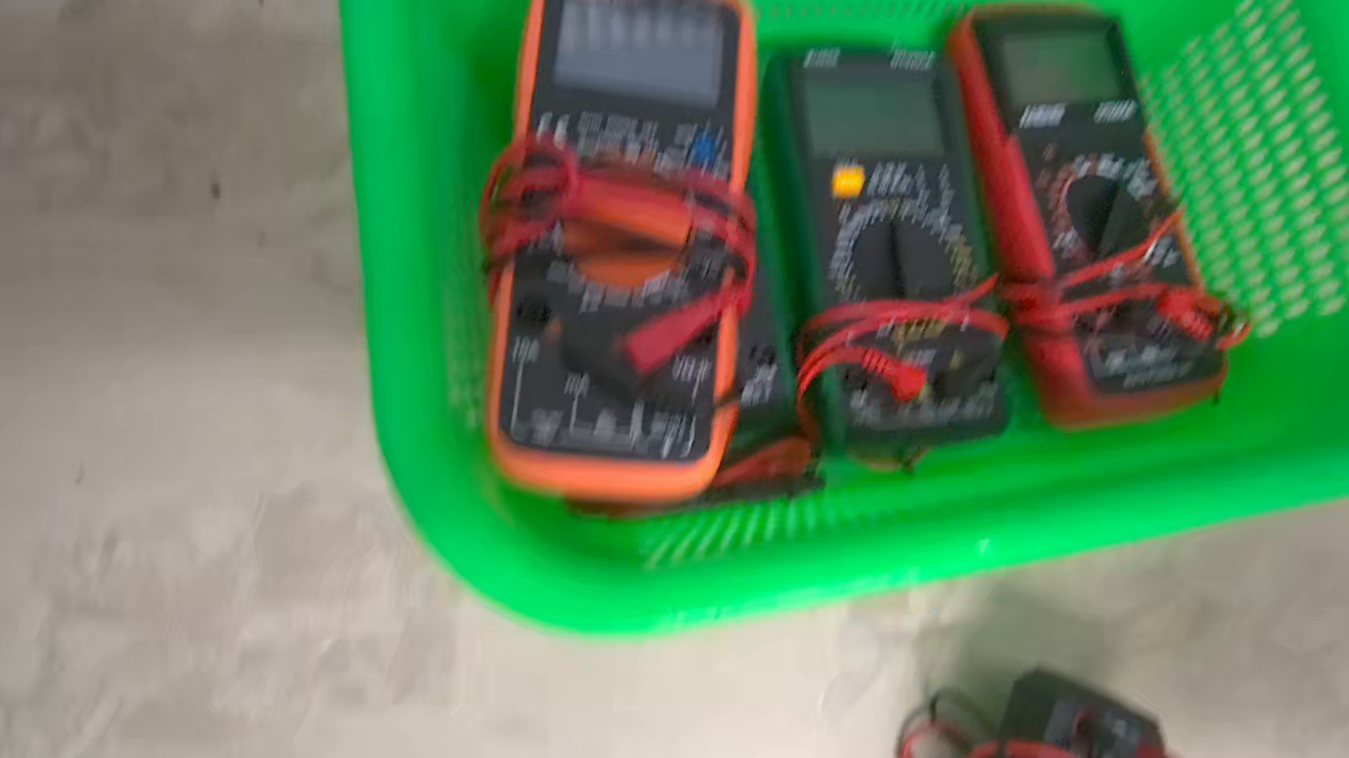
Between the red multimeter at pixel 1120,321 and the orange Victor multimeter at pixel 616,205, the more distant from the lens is the red multimeter.
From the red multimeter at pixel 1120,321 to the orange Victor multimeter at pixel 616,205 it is 209 millimetres.
